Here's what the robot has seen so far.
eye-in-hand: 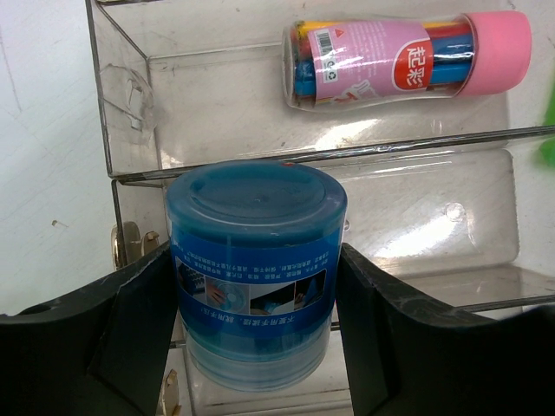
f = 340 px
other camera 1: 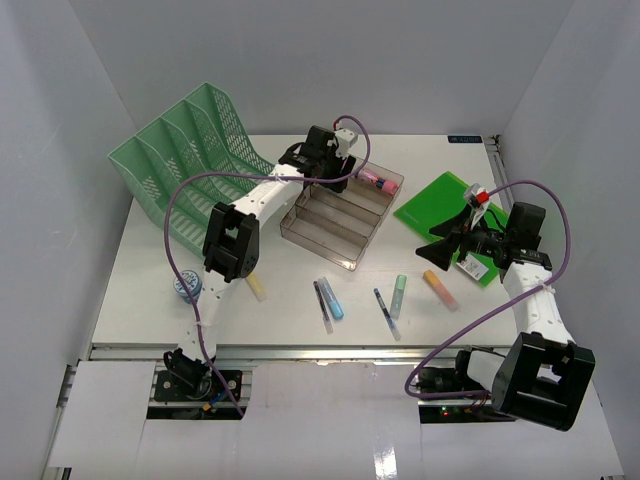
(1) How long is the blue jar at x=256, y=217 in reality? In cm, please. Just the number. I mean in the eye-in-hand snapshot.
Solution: 8.3
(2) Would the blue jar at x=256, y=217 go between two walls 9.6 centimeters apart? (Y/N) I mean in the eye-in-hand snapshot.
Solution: Y
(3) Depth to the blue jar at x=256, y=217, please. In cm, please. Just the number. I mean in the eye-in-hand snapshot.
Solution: 10.0
